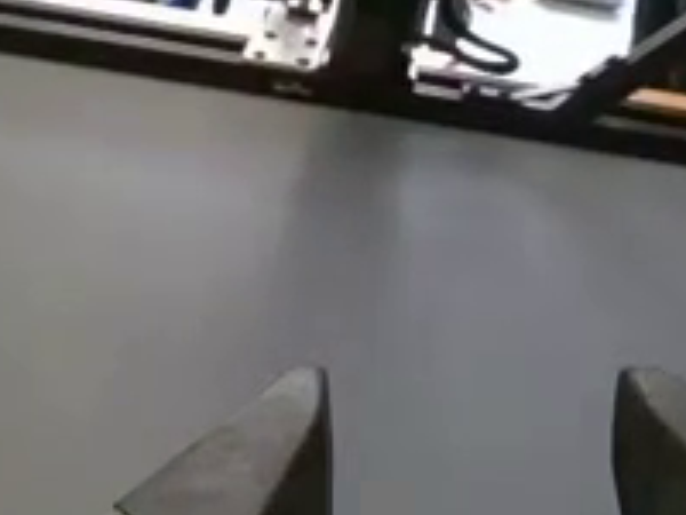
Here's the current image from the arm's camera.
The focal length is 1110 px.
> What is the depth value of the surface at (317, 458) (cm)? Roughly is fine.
9 cm
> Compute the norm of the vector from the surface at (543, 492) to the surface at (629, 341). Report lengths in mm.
136 mm
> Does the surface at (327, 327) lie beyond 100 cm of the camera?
no
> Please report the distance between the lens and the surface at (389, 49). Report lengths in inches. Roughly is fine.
29 in
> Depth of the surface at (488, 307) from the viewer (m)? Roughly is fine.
0.51 m
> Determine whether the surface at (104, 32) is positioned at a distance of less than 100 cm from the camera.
yes
